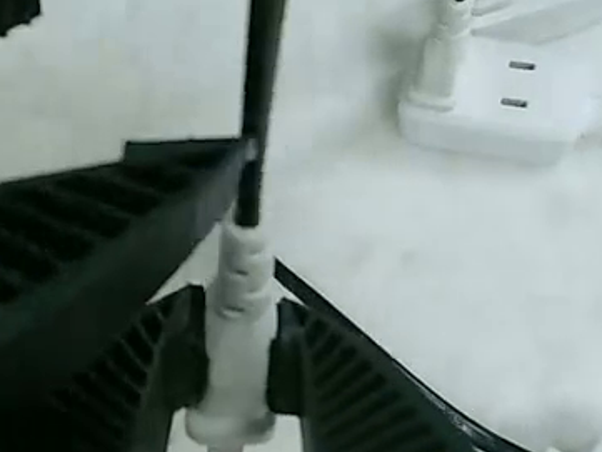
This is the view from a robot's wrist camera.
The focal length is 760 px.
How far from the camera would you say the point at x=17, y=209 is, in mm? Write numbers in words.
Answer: Seventy-eight millimetres
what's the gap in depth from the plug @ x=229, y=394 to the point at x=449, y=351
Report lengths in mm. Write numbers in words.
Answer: Eighty-four millimetres
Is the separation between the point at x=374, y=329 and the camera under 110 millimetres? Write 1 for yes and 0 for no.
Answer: 0
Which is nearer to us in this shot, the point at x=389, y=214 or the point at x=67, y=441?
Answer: The point at x=67, y=441
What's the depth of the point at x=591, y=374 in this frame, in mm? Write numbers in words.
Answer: Two hundred three millimetres
